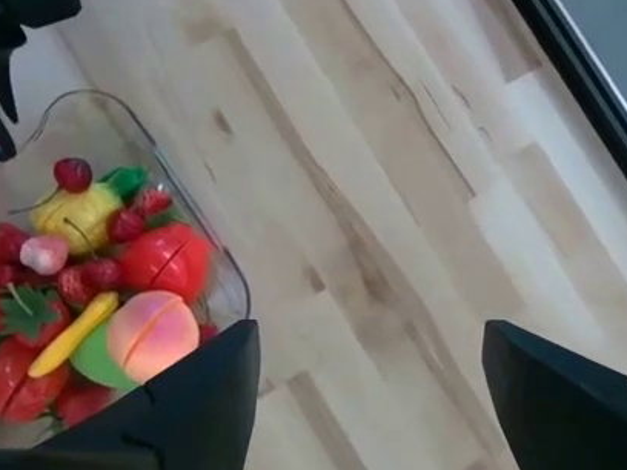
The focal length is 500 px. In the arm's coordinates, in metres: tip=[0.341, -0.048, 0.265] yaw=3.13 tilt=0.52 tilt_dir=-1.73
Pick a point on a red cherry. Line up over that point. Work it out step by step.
Red cherry: pixel (126, 225)
Where the gripper would land: (322, 338)
Gap right in the picture ~ -0.133 m
Gap up in the picture ~ 0.074 m
Picture right, in the arm's axes = (cos(yaw), sin(yaw)) = (cos(3.13), sin(3.13)) = (-1.000, 0.012)
Picture up, in the arm's axes = (-sin(yaw), cos(yaw)) = (-0.012, -1.000)
Move = gap right * picture right + gap up * picture up = -0.133 * (-1.000, 0.012) + 0.074 * (-0.012, -1.000) = (0.132, -0.076) m
Target = tip + move = (0.341, -0.048) + (0.132, -0.076) = (0.473, -0.124) m
Length of the move = sqrt(0.132**2 + (-0.076)**2) = 0.152 m
Lined up to begin with (within 0.02 m)? 0.152 >= 0.02, so no
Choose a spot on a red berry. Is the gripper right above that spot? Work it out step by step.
Red berry: pixel (71, 168)
Where the gripper would land: (322, 338)
Gap right in the picture ~ -0.165 m
Gap up in the picture ~ 0.108 m
Picture right, in the arm's axes = (cos(yaw), sin(yaw)) = (cos(3.13), sin(3.13)) = (-1.000, 0.012)
Picture up, in the arm's axes = (-sin(yaw), cos(yaw)) = (-0.012, -1.000)
Move = gap right * picture right + gap up * picture up = -0.165 * (-1.000, 0.012) + 0.108 * (-0.012, -1.000) = (0.164, -0.110) m
Target = tip + move = (0.341, -0.048) + (0.164, -0.110) = (0.505, -0.158) m
Length of the move = sqrt(0.164**2 + (-0.110)**2) = 0.197 m
Lined up (within 0.02 m)? 0.197 >= 0.02, so no
